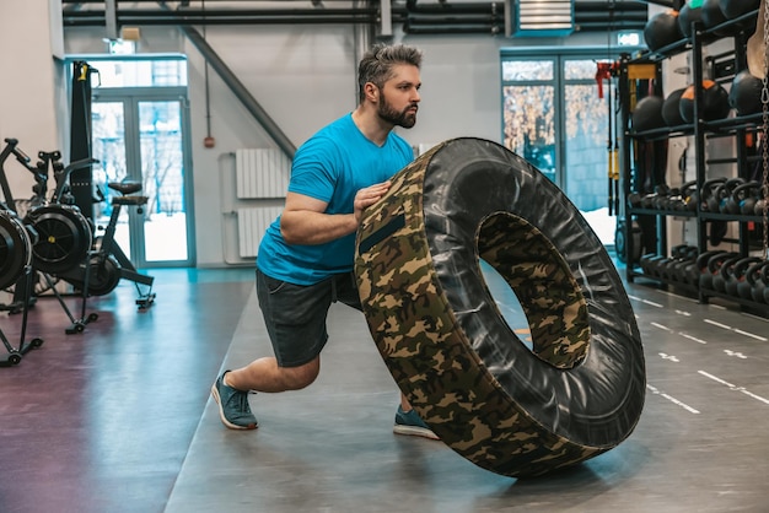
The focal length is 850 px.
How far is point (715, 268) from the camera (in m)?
6.121
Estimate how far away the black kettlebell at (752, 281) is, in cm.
549.6
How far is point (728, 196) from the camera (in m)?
5.930
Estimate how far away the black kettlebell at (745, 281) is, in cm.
571.5
